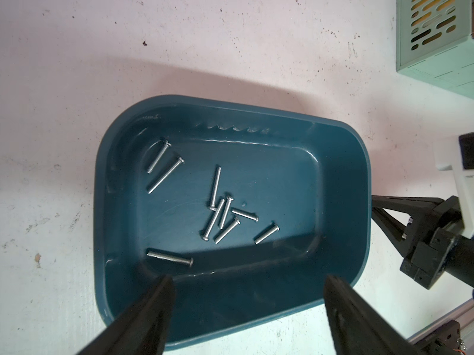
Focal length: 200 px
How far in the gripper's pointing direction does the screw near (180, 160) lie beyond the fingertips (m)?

0.117 m or so.

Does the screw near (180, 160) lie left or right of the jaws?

Pretty sure it's left.

